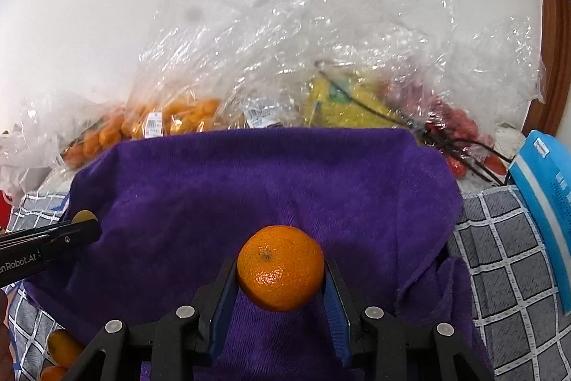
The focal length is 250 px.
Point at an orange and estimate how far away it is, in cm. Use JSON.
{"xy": [280, 262], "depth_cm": 9.9}
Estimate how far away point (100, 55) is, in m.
0.295
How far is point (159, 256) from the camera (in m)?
0.170
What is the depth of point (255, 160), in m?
0.221
